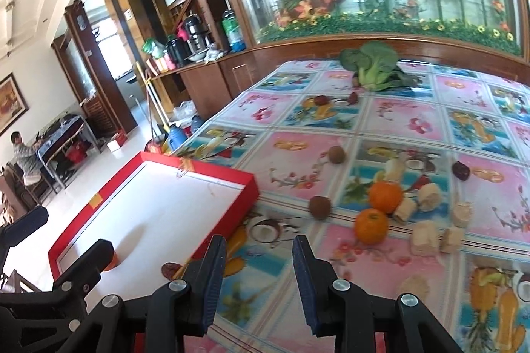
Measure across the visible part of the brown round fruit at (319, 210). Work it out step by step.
Real size ≈ 2.3 cm
Edge pixels: (319, 196), (319, 220)
Apparent size = 220 − 196 = 24 px
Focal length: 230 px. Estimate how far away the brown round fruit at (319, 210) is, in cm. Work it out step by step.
Depth = focal length × real size ÷ apparent size = 230 × 2.3 ÷ 24 = 22.0 cm
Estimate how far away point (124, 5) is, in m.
1.337
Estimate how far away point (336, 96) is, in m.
0.419
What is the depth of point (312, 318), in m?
0.064
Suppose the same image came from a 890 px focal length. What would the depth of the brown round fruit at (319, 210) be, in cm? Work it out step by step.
Depth = focal length × real size ÷ apparent size = 890 × 2.3 ÷ 24 = 85.3 cm
